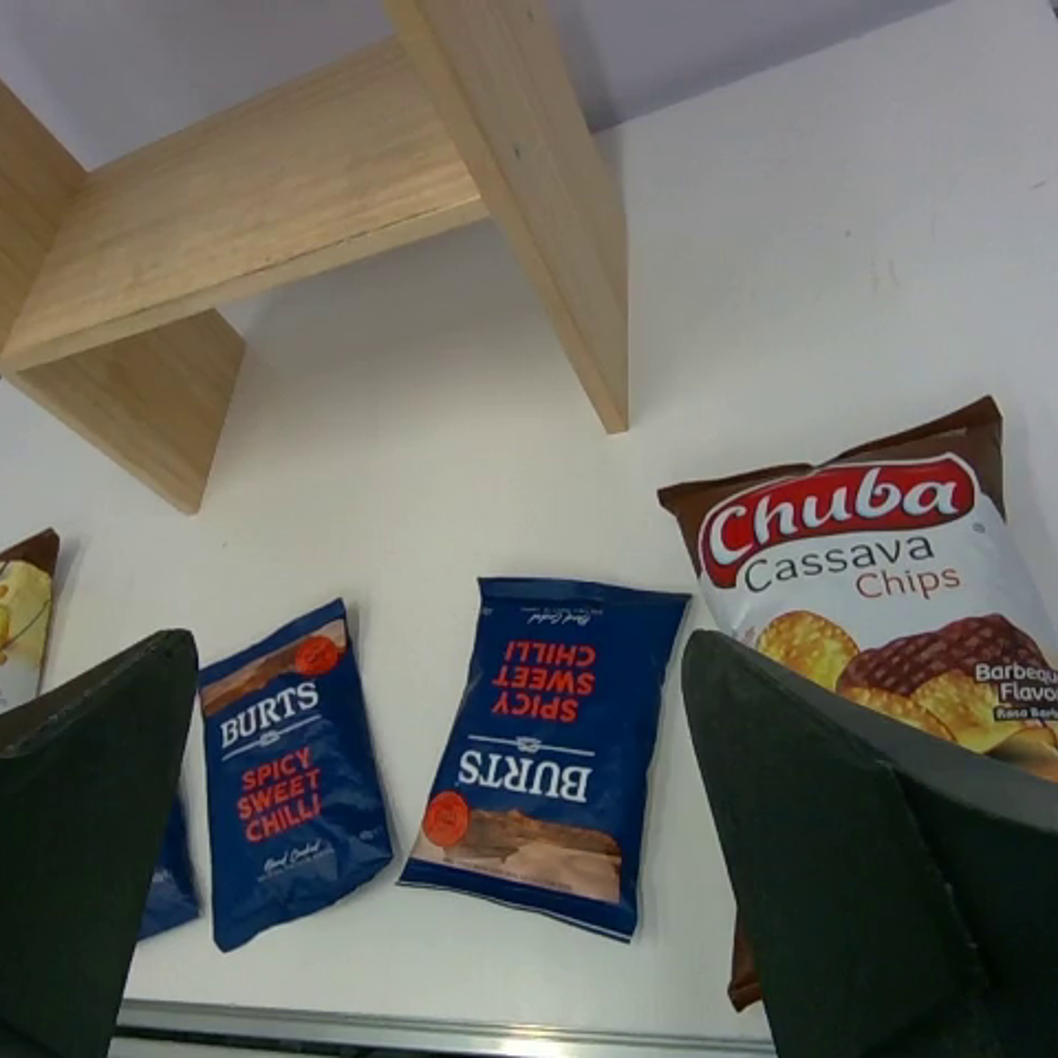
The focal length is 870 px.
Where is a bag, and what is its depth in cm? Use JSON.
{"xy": [536, 805], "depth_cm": 46.9}
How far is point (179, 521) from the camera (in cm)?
76.8
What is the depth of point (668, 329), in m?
0.625
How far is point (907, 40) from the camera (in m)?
0.658
